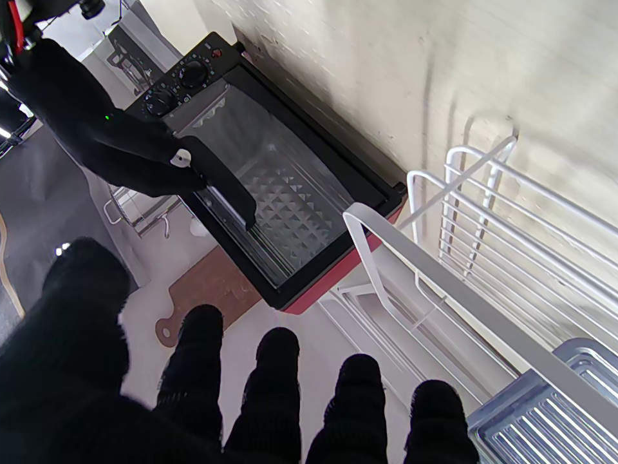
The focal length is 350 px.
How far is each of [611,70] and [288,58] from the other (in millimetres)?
334

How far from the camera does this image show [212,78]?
1.430ft

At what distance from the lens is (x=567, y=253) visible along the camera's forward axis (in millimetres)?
267

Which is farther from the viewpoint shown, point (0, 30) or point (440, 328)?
point (440, 328)

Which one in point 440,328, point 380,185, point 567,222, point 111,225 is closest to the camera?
point 567,222

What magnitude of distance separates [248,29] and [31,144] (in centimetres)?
95.3

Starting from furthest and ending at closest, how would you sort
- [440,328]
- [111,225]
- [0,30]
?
[111,225] > [440,328] > [0,30]

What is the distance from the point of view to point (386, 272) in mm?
656

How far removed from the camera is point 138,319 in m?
0.708

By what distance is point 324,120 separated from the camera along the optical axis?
44.5 centimetres

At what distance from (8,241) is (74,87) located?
3.156 feet

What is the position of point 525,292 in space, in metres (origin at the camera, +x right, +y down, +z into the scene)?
(0.206, 0.059, 0.356)

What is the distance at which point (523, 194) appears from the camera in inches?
10.36

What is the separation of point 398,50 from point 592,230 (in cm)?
17.1

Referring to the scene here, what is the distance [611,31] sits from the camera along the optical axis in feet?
0.485

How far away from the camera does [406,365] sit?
2.032ft

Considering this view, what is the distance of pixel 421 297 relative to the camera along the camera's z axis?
638 mm

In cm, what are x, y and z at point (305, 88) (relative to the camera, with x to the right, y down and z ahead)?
(-0.6, -17.6, 43.9)

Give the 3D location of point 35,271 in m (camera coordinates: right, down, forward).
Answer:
(-0.713, 0.103, 0.844)

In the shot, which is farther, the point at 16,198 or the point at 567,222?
the point at 16,198

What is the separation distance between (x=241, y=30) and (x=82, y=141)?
1.064 feet

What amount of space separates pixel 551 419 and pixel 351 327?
343mm
